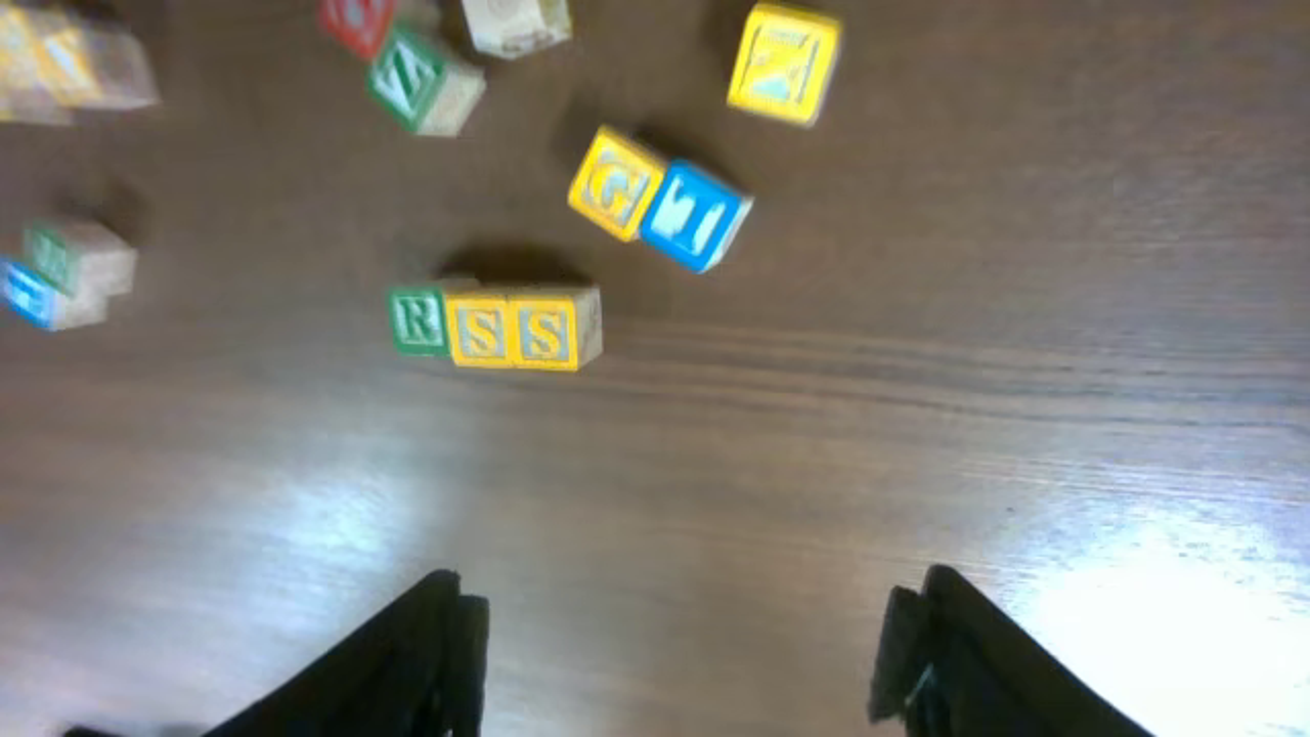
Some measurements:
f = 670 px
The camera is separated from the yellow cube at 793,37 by 22 cm.
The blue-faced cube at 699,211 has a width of 3 cm.
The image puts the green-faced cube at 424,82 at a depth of 26 cm.
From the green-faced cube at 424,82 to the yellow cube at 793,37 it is 14 cm.
